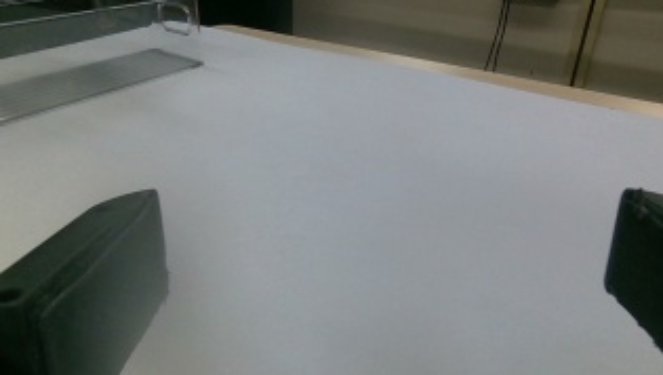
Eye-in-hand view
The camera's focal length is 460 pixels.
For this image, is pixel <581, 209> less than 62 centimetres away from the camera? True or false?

true

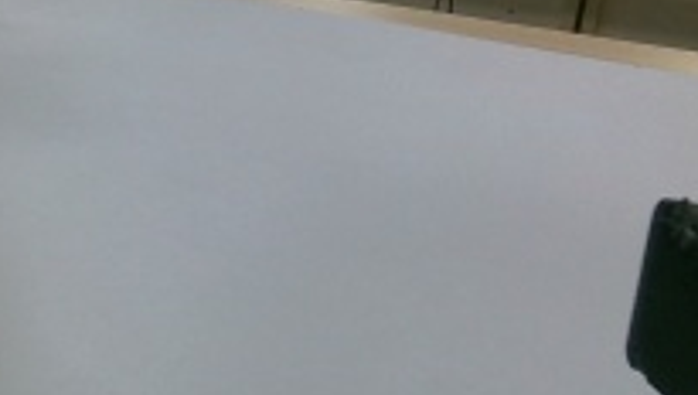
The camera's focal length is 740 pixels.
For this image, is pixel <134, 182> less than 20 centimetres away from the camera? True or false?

false

